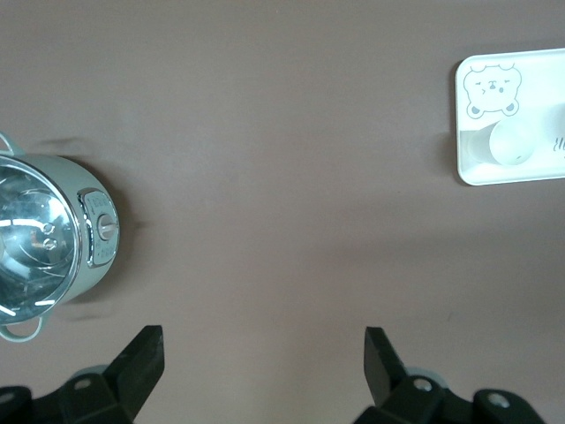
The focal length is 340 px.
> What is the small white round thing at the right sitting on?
A white tray
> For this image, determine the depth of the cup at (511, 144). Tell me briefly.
52.5 cm or so.
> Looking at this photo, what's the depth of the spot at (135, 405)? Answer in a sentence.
Its depth is about 12.4 cm.
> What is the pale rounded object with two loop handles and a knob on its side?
It looks like a small electric cooking pot with a clear lid.
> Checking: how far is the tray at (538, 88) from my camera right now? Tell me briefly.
About 59.7 cm from the camera.
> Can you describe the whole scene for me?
A plain, dull grey-beige surface is seen from above, with a pale electric pot at the left edge and a white tray with a bear drawing at the upper right. A small white cup is on the tray. Two black gripper parts reach in from the bottom, and the middle of the surface is empty.
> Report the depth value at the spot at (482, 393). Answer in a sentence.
It's roughly 10.3 cm from the lens.
